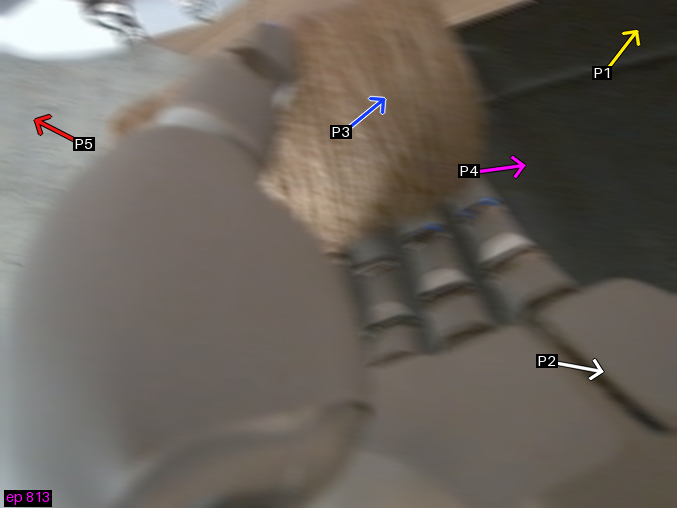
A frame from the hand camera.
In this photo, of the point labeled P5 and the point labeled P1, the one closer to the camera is the point labeled P1.
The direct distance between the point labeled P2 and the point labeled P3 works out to 7.7 cm.
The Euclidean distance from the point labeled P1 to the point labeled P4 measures 13.2 cm.
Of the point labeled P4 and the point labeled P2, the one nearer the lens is the point labeled P2.
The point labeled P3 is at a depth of 11.6 cm.
